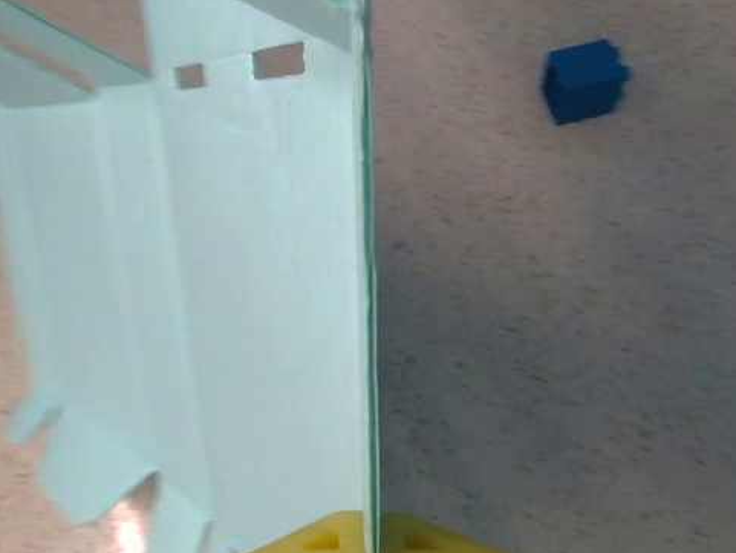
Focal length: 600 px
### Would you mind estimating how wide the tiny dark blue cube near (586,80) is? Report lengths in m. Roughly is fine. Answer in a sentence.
The breadth of the tiny dark blue cube near (586,80) is about 0.05 m.

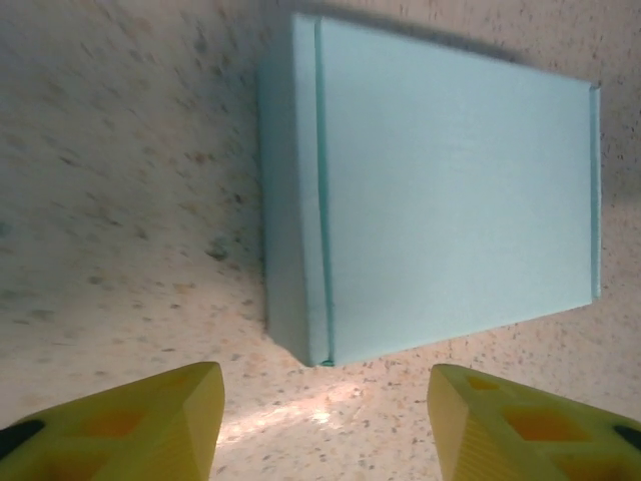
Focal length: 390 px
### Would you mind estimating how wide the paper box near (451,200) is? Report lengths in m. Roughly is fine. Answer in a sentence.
The breadth of the paper box near (451,200) is about 0.10 m.

